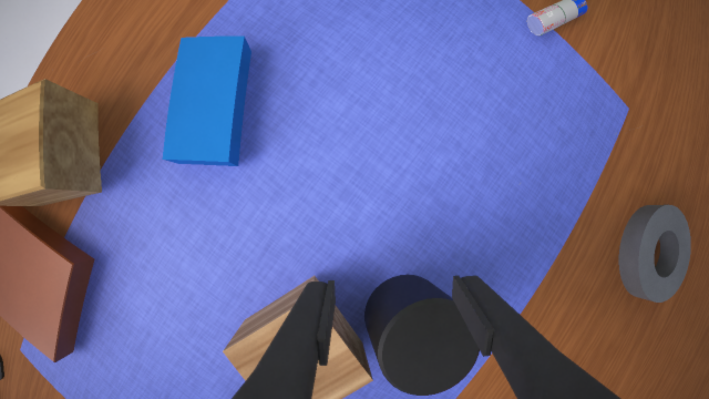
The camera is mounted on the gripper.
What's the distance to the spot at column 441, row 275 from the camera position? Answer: approximately 18.4 cm
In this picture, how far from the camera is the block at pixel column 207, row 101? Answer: approximately 15.7 cm
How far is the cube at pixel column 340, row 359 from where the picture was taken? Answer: approximately 13.5 cm
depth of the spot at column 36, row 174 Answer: approximately 11.8 cm
